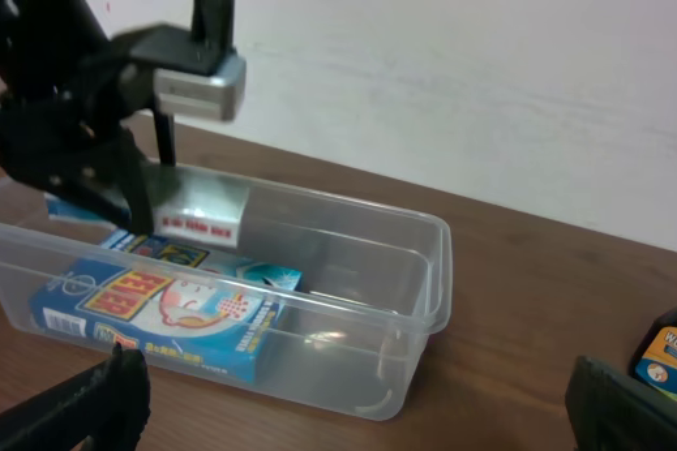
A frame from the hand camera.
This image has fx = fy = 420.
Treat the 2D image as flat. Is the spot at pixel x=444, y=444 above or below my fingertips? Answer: below
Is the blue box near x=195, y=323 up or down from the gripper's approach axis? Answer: down
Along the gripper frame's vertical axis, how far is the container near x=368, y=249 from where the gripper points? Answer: down by 3.4 inches
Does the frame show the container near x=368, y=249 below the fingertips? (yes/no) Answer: no
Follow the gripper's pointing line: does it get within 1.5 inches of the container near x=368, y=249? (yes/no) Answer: no
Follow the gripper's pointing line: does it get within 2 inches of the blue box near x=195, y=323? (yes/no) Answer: no
